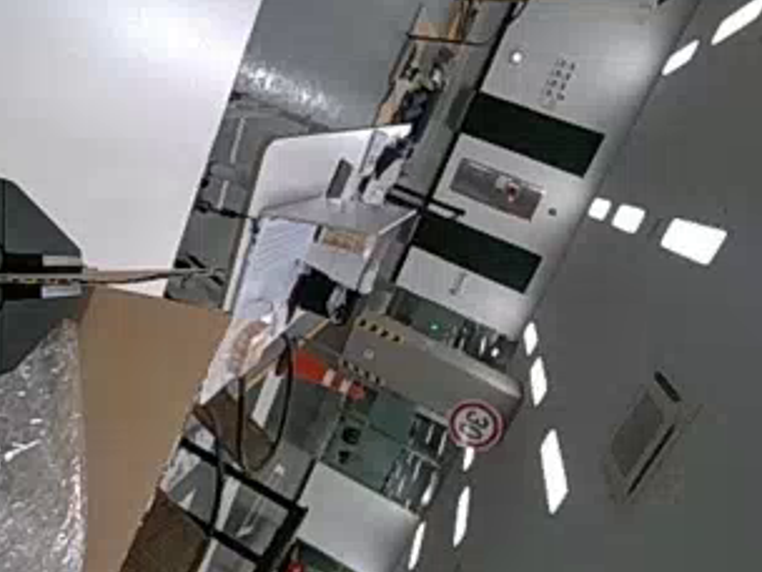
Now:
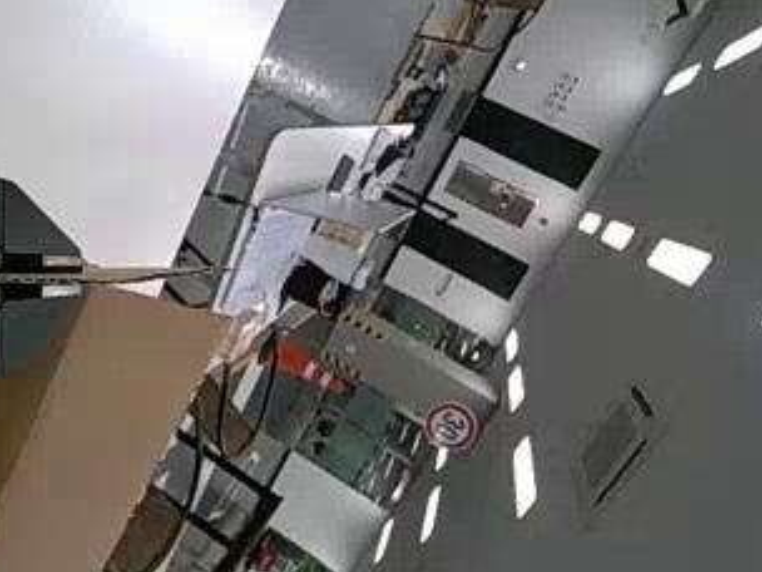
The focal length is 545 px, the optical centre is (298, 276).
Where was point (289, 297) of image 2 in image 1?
[297, 306]
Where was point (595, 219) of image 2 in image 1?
[604, 205]
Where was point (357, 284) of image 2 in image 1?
[364, 288]
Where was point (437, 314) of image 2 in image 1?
[453, 313]
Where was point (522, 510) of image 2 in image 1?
[554, 505]
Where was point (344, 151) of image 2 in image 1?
[341, 156]
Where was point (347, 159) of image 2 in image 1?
[344, 164]
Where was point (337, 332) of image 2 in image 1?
[353, 338]
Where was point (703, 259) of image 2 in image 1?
[717, 237]
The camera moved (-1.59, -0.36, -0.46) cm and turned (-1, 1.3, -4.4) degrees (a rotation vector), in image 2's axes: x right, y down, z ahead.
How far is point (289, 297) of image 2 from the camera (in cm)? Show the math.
Same point in image 1: (297, 306)
Lens distortion: small
Corrected for the turn = (297, 306) rotated by (1, -1.3, 4.4) degrees = (283, 296)
Shift in x = 283 - 289 = -6 px, too small to triangulate
Depth ≈ 157.0 cm
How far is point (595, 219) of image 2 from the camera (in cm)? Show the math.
Same point in image 1: (604, 205)
Lens distortion: small
Corrected for the turn = (604, 205) rotated by (1, -1.3, 4.4) degrees = (593, 219)
Shift in x = 593 - 595 = -2 px, too small to triangulate
Depth ≈ 849.6 cm
